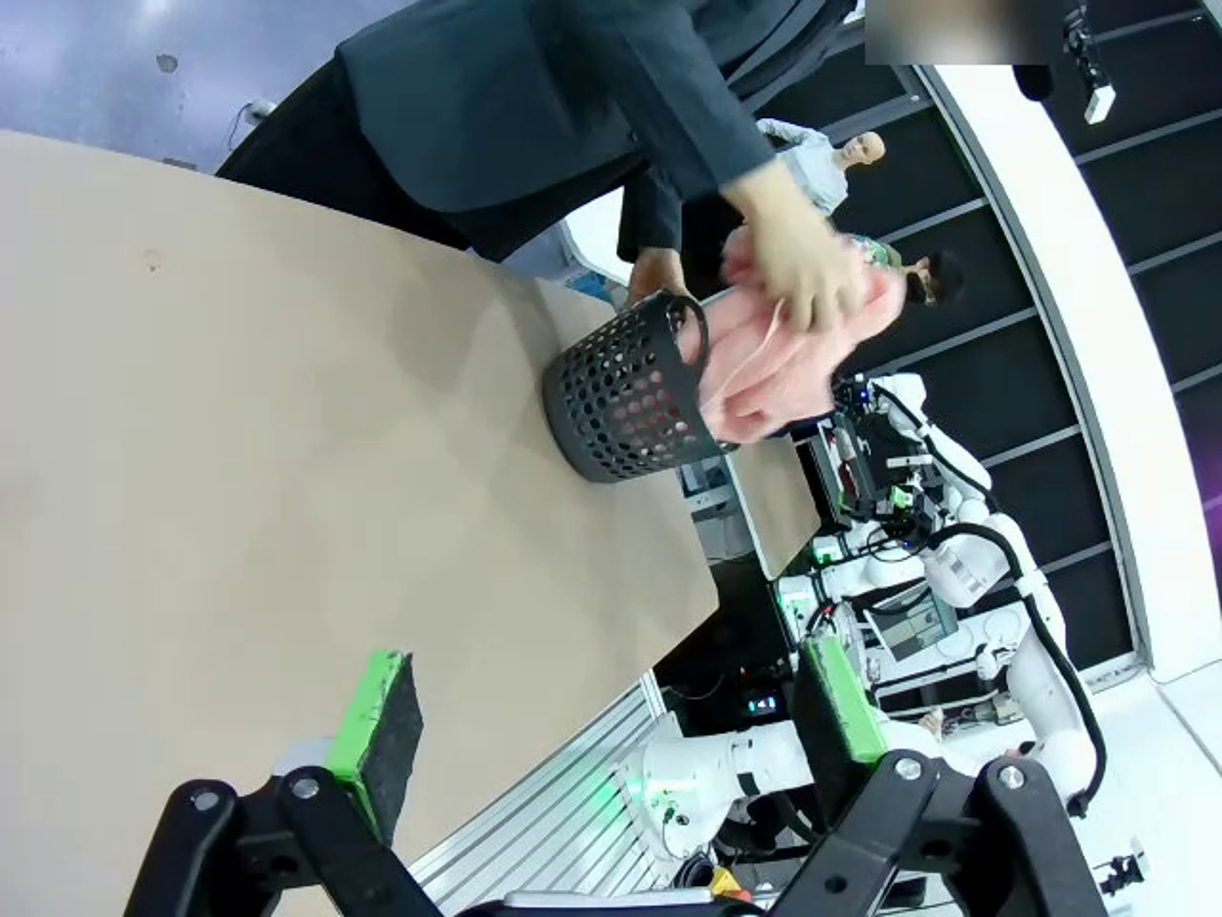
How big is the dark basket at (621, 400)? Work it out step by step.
Actual span ≈ 20.1 cm
Edge pixels: (614, 319), (652, 471)
Span in pixels = √((652 − 614)² + (471 − 319)²) = 157 px
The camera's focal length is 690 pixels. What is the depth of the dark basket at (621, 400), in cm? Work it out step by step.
Depth = focal length × actual span / span in pixels = 690 × 20.1 / 157 = 88.3 cm
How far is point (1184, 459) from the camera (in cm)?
352.3
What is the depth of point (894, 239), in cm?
447.9
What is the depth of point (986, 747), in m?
3.91
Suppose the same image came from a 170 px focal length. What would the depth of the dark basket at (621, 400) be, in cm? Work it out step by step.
Depth = focal length × actual span / span in pixels = 170 × 20.1 / 157 = 21.8 cm
